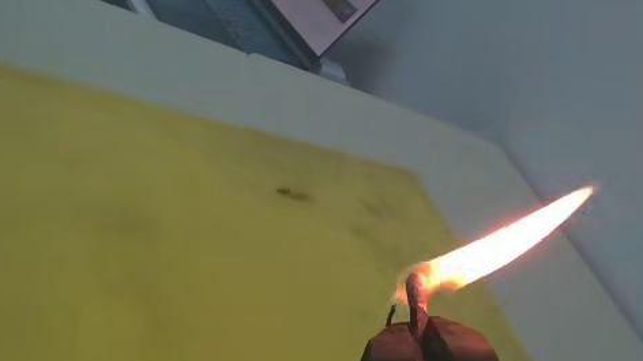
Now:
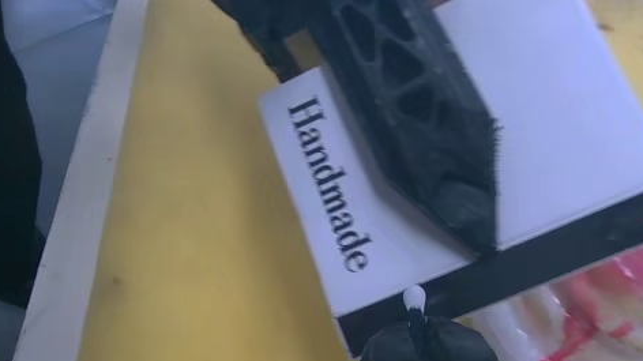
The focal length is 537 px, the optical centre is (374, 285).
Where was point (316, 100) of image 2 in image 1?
out of view
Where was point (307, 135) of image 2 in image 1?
out of view
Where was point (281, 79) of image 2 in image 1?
out of view
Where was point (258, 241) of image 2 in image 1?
out of view
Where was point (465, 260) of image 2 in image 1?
out of view
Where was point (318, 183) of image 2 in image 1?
out of view
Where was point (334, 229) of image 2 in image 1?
out of view
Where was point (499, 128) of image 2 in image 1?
out of view
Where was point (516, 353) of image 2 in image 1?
out of view
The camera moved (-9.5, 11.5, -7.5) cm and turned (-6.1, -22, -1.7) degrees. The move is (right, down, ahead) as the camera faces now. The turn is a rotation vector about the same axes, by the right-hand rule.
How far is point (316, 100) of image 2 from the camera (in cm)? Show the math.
In image 1: out of view, so can't triangulate
Depth ≈ 13.4 cm
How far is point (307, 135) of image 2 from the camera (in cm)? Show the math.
In image 1: out of view, so can't triangulate
Depth ≈ 13.4 cm
